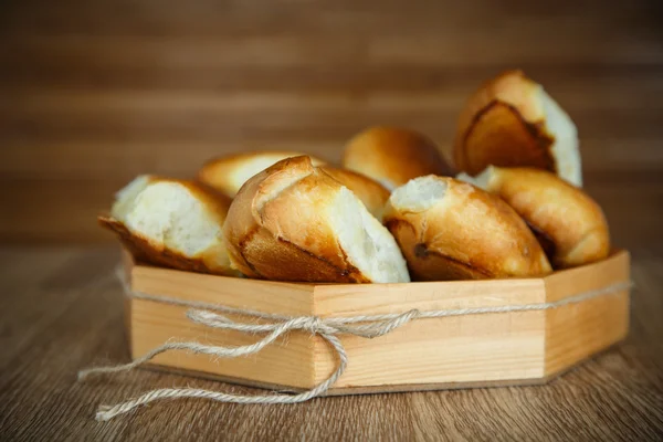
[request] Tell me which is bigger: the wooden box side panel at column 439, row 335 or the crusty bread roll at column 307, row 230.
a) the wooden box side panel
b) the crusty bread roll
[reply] a
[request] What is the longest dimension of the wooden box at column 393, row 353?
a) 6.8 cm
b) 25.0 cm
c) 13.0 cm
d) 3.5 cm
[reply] b
